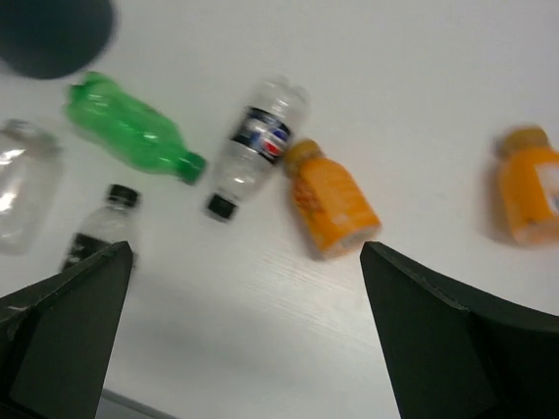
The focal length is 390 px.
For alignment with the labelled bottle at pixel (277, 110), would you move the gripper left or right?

right

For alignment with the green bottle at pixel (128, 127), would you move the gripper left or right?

left

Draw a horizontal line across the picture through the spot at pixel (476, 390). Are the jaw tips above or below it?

above

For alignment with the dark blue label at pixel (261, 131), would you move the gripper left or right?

right

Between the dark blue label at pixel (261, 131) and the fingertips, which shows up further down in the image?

the fingertips

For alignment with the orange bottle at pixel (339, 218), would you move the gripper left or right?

right

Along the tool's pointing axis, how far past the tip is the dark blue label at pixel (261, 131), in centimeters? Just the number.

21.5

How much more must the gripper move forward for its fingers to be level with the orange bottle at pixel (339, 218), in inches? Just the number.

5.0

